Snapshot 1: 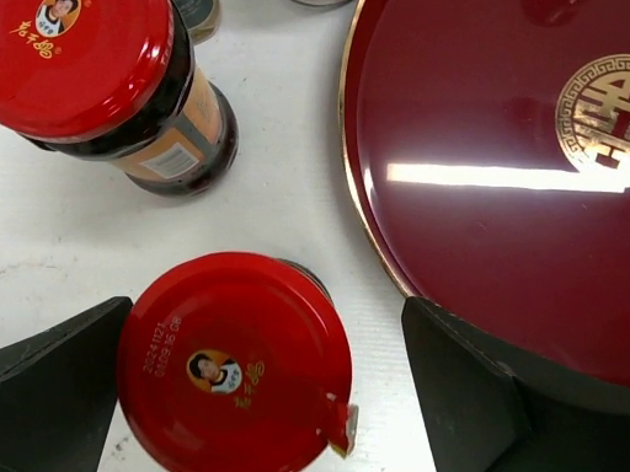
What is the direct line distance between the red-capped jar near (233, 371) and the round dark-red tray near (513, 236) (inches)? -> 7.4
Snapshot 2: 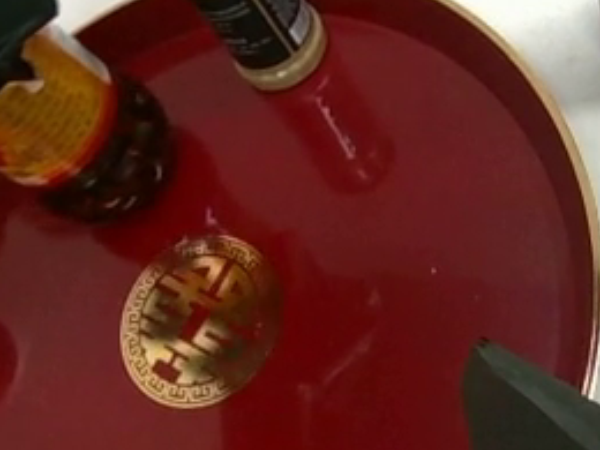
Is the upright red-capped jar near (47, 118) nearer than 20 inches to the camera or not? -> Yes
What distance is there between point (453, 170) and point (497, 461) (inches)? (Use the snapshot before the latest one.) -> 7.8
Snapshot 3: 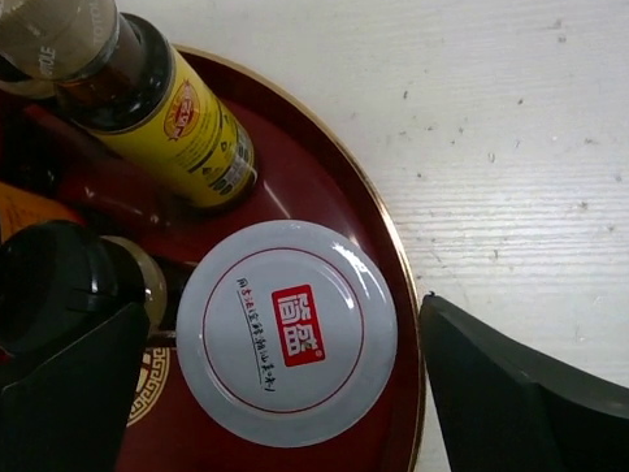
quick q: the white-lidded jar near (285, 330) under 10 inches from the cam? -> Yes
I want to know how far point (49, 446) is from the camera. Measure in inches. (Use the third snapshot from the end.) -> 3.6
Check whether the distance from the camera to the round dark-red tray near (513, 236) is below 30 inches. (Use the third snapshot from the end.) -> Yes
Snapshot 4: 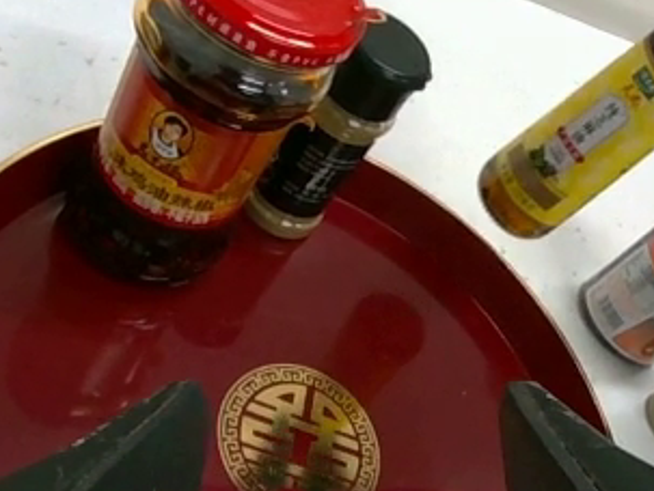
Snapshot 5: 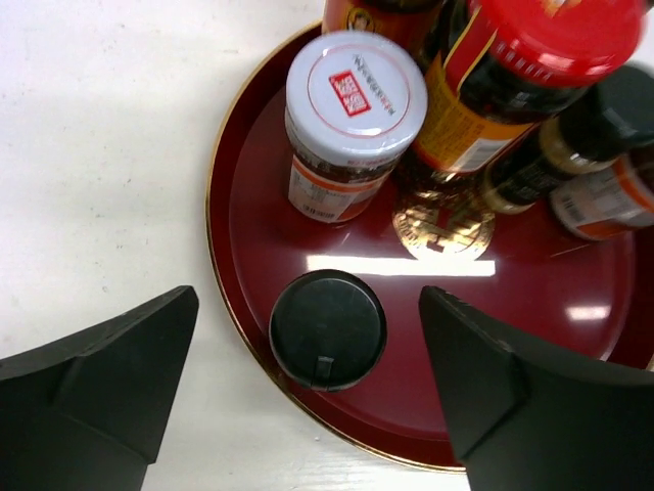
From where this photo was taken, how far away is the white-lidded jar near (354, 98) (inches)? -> 6.6
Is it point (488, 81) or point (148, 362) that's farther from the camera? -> point (488, 81)
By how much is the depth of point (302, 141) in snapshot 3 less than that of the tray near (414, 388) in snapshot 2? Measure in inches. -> 2.7
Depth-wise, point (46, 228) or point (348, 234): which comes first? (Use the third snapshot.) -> point (46, 228)
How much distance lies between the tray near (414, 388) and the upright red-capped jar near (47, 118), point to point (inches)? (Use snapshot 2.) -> 6.3
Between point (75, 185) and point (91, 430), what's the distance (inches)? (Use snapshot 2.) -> 3.8
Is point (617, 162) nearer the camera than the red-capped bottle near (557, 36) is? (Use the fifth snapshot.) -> No
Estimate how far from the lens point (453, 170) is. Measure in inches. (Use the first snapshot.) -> 10.4
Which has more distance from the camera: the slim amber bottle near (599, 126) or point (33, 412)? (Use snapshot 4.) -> slim amber bottle near (599, 126)
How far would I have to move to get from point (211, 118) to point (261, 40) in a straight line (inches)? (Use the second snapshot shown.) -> 2.0
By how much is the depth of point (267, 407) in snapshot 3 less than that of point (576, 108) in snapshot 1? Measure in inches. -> 5.2
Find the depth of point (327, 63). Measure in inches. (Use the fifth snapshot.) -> 6.7
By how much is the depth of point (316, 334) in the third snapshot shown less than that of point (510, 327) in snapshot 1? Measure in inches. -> 4.8
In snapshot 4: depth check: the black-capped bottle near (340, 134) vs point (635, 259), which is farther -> point (635, 259)
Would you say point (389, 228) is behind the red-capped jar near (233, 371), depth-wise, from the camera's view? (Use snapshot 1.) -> Yes
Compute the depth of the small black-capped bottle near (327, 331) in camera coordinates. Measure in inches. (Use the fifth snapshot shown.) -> 5.3
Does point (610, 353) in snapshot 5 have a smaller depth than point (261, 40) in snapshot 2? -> Yes
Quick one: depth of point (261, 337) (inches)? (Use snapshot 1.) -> 5.0
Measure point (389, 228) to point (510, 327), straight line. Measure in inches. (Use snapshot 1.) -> 3.3
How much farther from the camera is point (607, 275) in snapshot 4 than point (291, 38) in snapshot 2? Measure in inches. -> 3.8
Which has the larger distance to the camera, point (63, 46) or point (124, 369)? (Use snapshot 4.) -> point (63, 46)
